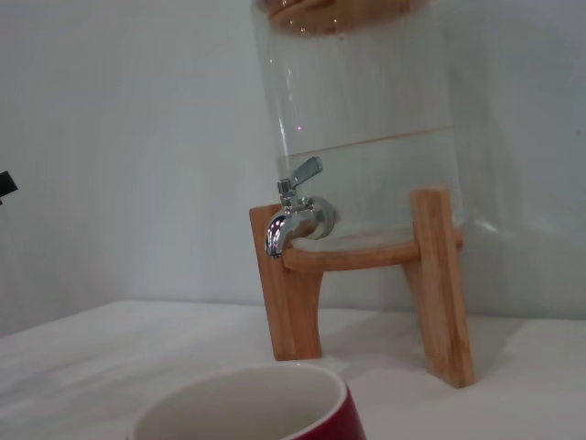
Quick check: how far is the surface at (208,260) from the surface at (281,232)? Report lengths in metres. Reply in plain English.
Just about 0.409 m.
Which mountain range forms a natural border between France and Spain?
The Pyrenees
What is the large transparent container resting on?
A wooden stand
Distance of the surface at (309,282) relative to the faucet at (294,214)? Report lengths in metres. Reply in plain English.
Best guess: 0.094 m.
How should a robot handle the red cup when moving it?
It should grip the cup gently but securely by its sides and keep it upright in case it holds any liquid.
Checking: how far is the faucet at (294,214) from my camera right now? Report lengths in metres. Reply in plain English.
0.409 m or so.
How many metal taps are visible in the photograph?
There is one metal tap visible.
